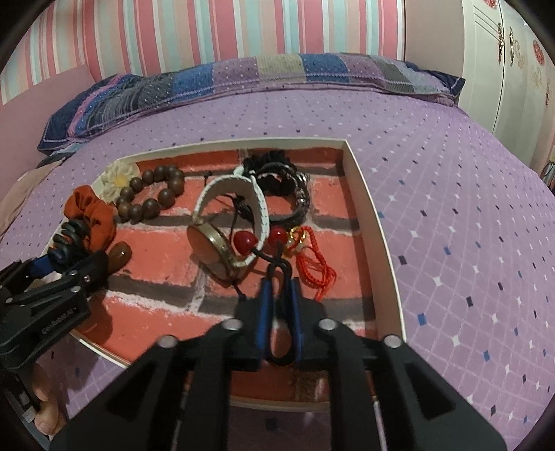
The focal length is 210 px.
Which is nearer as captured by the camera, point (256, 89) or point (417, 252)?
point (417, 252)

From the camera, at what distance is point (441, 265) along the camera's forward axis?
0.140 m

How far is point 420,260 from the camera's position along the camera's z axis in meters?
0.147

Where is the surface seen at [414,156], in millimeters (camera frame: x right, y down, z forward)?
(210, -109, 267)

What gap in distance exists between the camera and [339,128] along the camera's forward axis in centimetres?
33.0

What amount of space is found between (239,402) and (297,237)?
0.118 m

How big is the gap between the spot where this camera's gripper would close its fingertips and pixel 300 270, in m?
0.025

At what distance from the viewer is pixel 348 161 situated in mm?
213

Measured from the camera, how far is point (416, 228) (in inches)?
6.71

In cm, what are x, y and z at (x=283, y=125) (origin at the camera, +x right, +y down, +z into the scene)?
(1.0, -18.5, 35.5)

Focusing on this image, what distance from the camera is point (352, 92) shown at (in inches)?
24.41

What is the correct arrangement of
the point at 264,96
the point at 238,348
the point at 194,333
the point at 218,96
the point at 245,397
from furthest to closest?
1. the point at 218,96
2. the point at 264,96
3. the point at 194,333
4. the point at 245,397
5. the point at 238,348

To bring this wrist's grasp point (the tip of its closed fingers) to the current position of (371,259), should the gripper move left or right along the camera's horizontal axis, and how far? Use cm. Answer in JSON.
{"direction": "right", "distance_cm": 6.4}

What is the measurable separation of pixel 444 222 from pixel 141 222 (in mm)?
320

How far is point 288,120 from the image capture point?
37.7cm

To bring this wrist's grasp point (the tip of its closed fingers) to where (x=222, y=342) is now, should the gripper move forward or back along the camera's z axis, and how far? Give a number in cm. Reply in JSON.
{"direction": "back", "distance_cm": 6.7}

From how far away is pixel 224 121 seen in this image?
1.317 ft

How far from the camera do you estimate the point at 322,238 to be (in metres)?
0.168

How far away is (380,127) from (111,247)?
0.461m

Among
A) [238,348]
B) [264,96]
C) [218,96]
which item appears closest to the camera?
[238,348]

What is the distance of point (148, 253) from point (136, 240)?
0.029m

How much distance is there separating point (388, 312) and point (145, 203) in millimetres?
229

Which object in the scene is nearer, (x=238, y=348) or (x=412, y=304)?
(x=238, y=348)

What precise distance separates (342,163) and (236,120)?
27.6 cm

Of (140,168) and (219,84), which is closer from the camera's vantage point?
(140,168)

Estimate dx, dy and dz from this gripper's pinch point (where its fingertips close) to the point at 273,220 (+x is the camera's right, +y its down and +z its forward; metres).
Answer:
(-0.005, -0.042, 0.045)

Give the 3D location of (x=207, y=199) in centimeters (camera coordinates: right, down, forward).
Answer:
(-5.5, -2.2, 15.8)
